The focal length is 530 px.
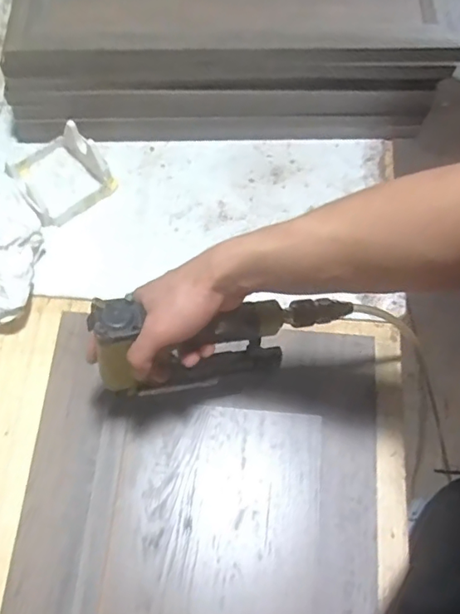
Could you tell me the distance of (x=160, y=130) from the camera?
77.7 cm

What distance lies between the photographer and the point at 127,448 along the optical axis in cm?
53.3

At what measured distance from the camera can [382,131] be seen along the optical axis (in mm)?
795

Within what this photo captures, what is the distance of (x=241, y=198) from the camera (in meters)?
0.737

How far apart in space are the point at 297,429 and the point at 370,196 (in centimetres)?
25.4

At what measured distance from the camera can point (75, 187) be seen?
2.417 feet

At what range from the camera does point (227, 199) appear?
73.5 centimetres

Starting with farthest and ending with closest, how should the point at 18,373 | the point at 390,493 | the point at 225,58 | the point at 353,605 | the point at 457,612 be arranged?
the point at 225,58
the point at 18,373
the point at 390,493
the point at 353,605
the point at 457,612

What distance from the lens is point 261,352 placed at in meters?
0.559

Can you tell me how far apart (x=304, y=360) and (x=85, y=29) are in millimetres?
477

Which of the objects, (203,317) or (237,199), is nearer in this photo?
(203,317)

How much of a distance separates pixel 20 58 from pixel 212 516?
1.907 feet

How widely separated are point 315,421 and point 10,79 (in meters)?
0.557

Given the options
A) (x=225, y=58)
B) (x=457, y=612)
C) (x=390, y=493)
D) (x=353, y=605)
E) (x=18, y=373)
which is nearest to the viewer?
(x=457, y=612)

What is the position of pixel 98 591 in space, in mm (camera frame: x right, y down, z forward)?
(-124, 269, 453)

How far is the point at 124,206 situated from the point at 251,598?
0.495 meters

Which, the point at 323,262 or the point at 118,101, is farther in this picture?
the point at 118,101

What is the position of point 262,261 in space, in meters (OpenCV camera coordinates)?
(0.022, -0.029, 0.417)

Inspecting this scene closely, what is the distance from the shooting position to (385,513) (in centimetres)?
53.7

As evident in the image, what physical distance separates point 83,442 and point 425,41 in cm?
60.0

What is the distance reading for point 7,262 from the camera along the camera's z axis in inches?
24.81

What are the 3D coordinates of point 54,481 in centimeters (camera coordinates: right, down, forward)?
(-18.9, 18.8, 53.2)

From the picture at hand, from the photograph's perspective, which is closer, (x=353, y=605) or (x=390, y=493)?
(x=353, y=605)
